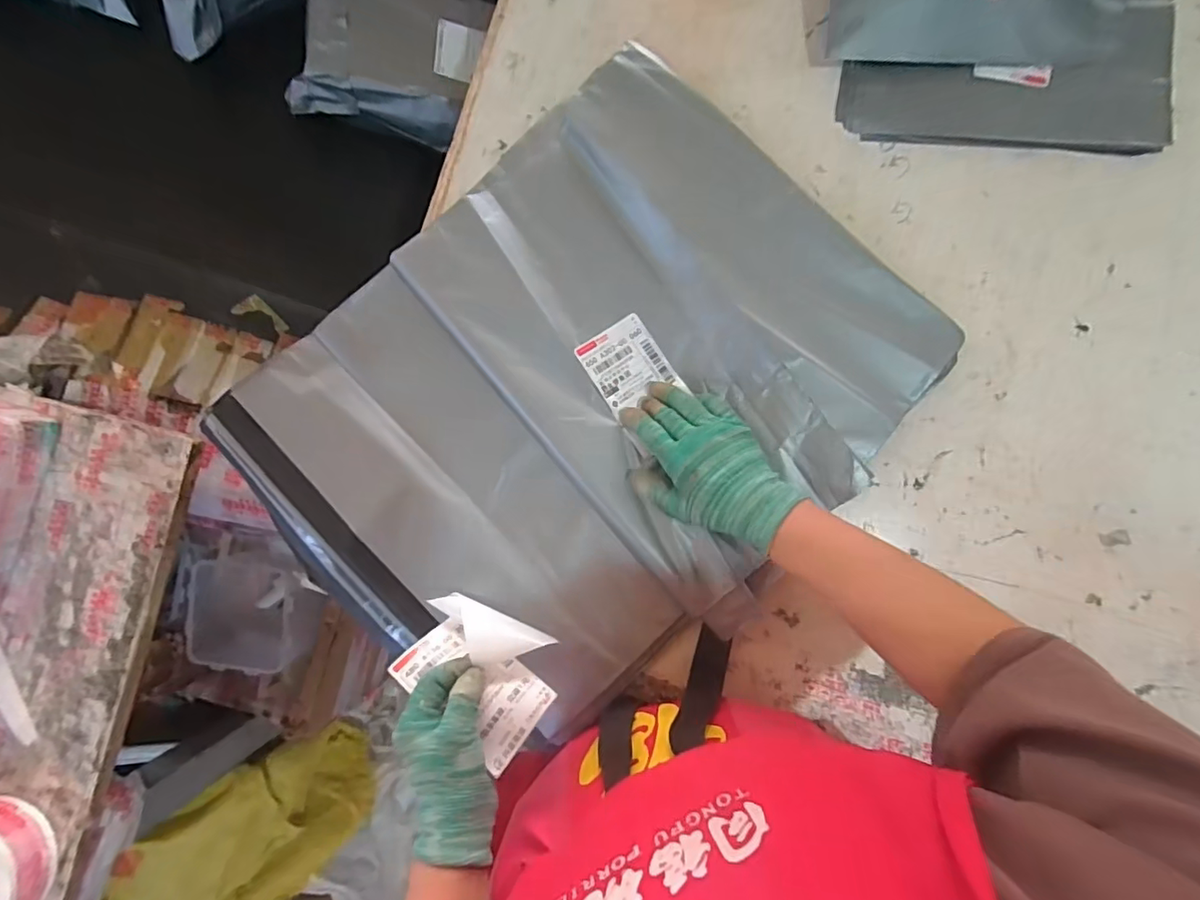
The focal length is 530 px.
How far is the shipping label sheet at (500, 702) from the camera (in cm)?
46.5
